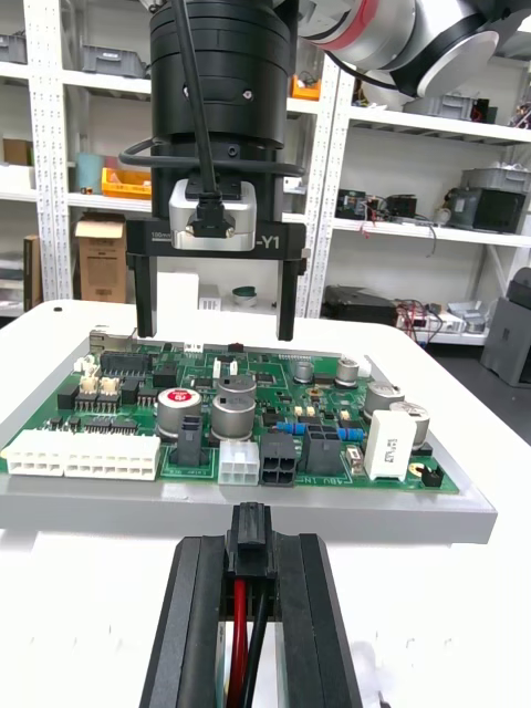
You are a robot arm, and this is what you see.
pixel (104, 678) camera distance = 7.7 inches.
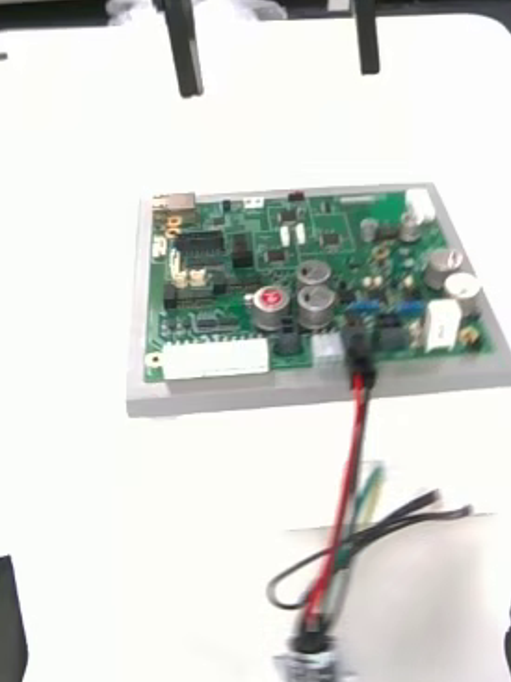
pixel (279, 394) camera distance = 14.5 inches.
